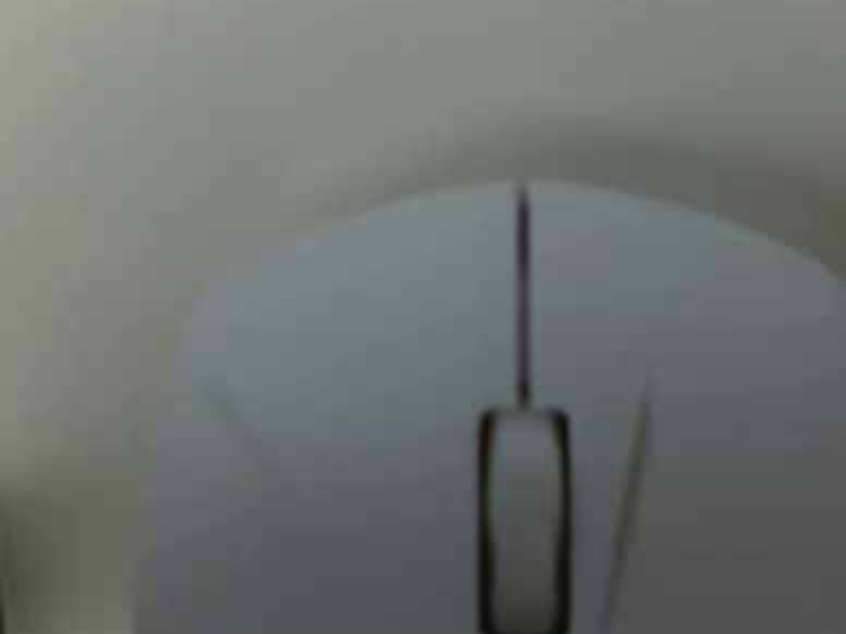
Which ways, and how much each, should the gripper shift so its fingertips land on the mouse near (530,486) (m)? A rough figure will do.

right by 0.01 m; up by 0.02 m; back by 0.02 m

